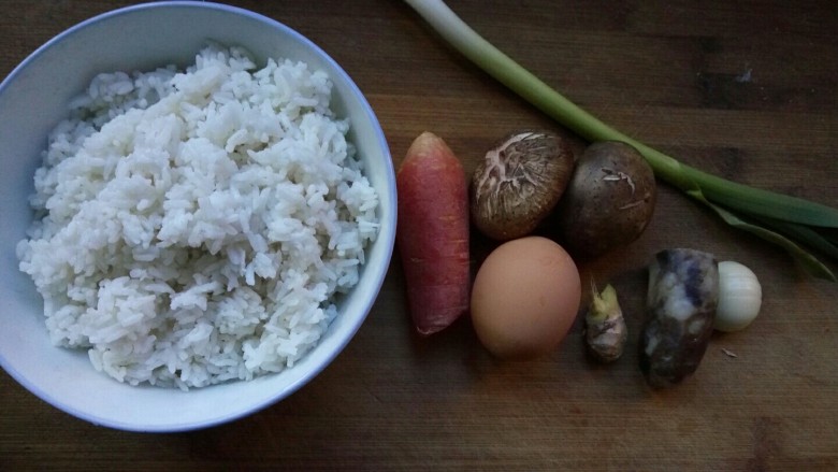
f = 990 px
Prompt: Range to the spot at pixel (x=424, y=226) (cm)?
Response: 39.9 cm

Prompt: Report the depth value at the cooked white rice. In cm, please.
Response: 34.7 cm

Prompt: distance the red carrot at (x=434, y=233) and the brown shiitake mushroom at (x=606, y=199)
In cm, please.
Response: 7.0 cm

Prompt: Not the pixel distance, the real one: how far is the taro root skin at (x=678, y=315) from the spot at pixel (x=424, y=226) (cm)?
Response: 11.0 cm

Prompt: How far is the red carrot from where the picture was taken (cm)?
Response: 39.9 cm

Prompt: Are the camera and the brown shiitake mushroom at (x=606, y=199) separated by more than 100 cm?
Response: Nope

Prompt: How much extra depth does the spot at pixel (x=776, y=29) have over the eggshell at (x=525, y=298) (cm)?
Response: 5.9 cm

